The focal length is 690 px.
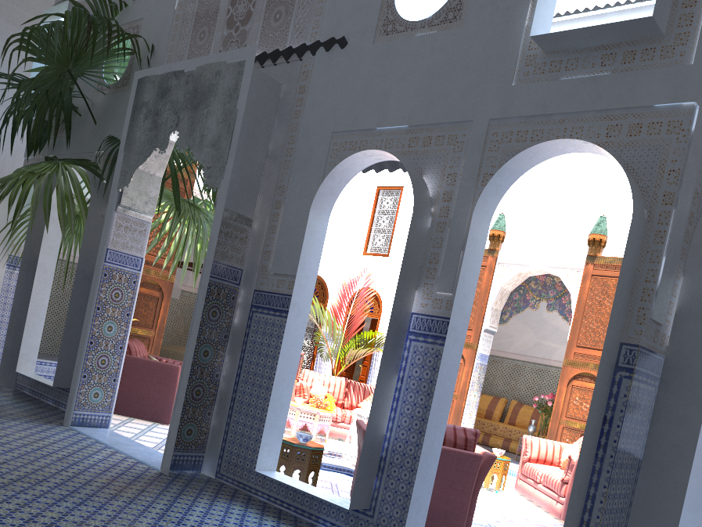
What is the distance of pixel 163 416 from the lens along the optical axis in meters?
5.80

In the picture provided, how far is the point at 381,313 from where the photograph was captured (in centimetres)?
922

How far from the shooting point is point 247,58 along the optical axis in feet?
13.0

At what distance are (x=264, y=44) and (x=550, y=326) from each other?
278 inches

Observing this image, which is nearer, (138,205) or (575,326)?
(138,205)

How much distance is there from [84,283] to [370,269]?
4.35 m

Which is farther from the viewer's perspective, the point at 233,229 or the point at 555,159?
the point at 555,159

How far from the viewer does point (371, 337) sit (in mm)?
8890

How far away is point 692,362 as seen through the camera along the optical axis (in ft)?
8.67

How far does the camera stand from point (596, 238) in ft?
24.4

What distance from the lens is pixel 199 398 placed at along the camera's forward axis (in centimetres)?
383

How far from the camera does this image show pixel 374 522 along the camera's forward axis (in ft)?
9.89

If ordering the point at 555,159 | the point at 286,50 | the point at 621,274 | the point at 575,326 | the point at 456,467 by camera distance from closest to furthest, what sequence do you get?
the point at 621,274 → the point at 456,467 → the point at 286,50 → the point at 575,326 → the point at 555,159

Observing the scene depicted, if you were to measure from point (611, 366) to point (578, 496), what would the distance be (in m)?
0.49

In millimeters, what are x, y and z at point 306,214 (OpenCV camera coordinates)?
(-241, -259, 3774)

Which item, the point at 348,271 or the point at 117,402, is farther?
the point at 348,271

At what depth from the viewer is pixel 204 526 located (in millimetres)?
2803

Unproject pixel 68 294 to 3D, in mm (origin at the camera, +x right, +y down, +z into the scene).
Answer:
(-3959, 426, 9563)

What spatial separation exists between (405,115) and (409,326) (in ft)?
3.44

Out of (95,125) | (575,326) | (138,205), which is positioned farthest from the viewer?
(575,326)

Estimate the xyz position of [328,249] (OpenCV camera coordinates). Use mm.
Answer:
(-309, -179, 9415)

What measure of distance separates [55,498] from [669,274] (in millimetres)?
2616

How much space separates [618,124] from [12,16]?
8470 millimetres
